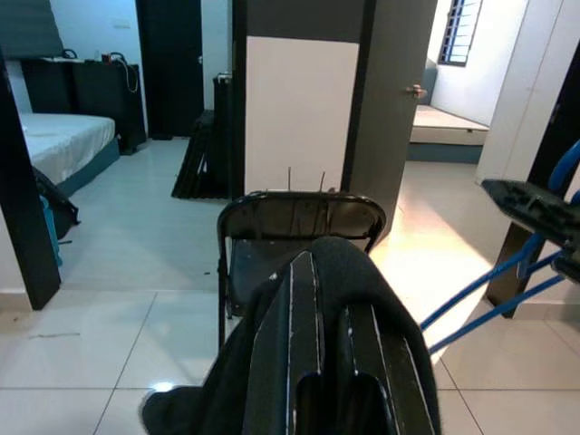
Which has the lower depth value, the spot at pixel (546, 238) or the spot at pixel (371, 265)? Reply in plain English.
Of the spot at pixel (546, 238) and the spot at pixel (371, 265), the one in front from the camera's view is the spot at pixel (371, 265).

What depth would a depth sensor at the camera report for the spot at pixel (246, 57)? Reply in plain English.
In this image, the depth of the spot at pixel (246, 57) is roughly 111.9 centimeters.

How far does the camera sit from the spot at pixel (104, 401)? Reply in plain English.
In this image, the depth of the spot at pixel (104, 401) is roughly 111.5 centimeters.

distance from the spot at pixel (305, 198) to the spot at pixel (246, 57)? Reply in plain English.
The distance separating the spot at pixel (305, 198) and the spot at pixel (246, 57) is roughly 53.2 centimeters.

